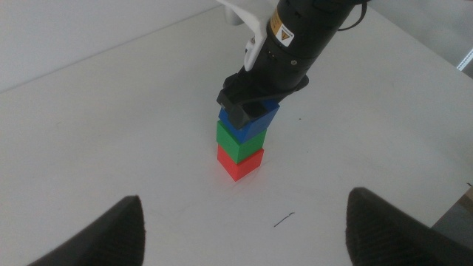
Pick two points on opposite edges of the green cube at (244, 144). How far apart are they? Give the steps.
Physical span ≈ 6.7 cm
Opposite edges: (216, 139), (261, 148)
Apparent span = √((261 − 216)² + (148 − 139)²) = 46 px
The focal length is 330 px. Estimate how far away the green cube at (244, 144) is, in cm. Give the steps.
Distance = focal length × physical span ÷ apparent span = 330 × 6.7 ÷ 46 = 48.1 cm
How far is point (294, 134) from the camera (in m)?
0.585
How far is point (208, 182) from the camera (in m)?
0.527
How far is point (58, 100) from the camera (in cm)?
60.4
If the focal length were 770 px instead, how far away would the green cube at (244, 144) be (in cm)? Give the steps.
Distance = focal length × physical span ÷ apparent span = 770 × 6.7 ÷ 46 = 112.2 cm
